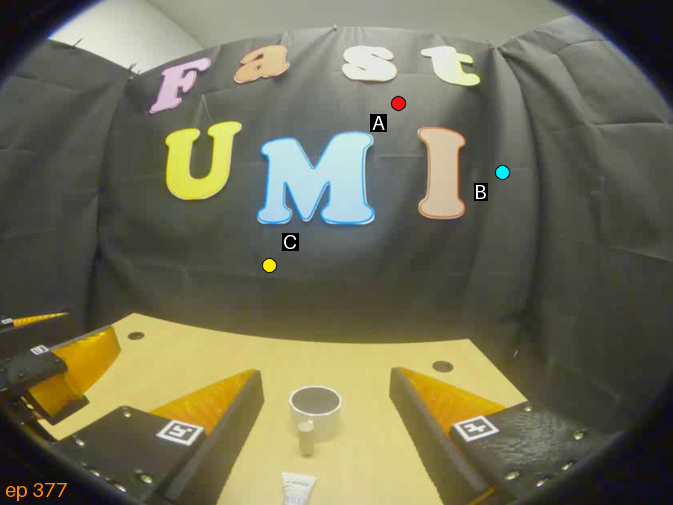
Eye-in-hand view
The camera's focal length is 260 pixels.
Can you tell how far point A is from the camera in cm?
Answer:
68.8 cm.
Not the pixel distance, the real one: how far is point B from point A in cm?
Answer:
Approximately 41.3 cm.
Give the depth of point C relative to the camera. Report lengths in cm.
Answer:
Around 75.2 cm.
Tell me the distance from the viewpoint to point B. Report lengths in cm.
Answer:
The camera is 66.1 cm from point B.
